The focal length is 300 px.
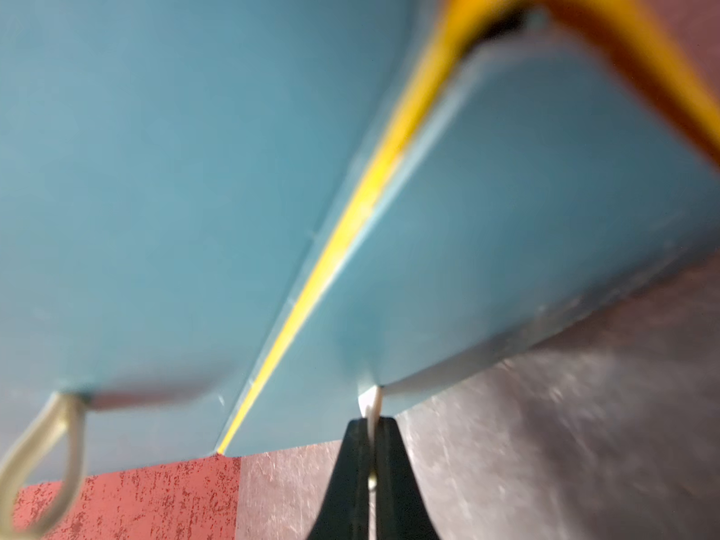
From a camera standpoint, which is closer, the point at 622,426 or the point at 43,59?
the point at 43,59

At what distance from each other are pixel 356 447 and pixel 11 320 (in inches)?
2.72

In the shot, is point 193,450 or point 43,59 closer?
point 43,59

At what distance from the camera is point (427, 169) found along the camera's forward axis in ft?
0.125

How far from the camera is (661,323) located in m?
0.066

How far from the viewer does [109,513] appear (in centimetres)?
51.4

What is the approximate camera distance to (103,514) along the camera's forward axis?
510 mm

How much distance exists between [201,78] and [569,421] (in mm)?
104

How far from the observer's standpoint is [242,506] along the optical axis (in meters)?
0.498

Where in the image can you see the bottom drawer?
[528, 224]

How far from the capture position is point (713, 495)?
5.8 cm

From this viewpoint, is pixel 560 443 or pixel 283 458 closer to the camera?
pixel 560 443

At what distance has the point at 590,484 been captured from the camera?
76 mm

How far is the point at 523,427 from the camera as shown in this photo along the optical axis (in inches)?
3.58

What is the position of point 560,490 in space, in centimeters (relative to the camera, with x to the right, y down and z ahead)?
(5.4, 5.5, 8.1)

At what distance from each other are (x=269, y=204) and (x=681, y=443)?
0.308 feet

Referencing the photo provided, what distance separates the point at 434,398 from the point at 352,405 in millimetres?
35

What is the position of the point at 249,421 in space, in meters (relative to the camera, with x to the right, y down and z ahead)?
(-0.041, 0.052, 0.115)
